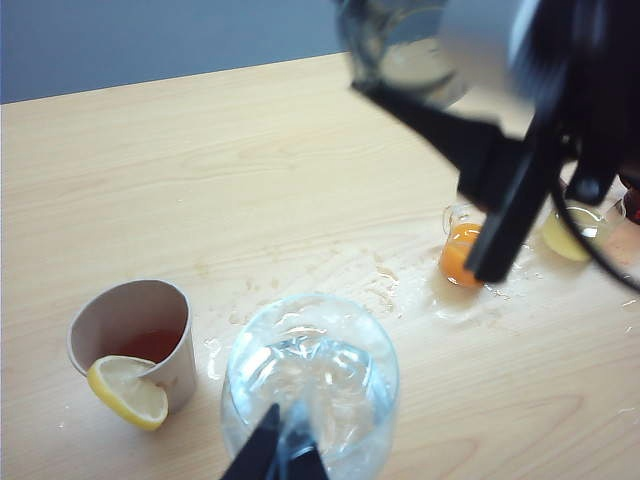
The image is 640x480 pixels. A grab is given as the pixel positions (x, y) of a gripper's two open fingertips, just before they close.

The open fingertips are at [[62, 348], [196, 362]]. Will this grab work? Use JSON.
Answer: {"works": true}

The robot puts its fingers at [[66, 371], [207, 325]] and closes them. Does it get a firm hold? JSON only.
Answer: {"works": true}

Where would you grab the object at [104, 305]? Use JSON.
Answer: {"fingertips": [[64, 339], [197, 362]]}

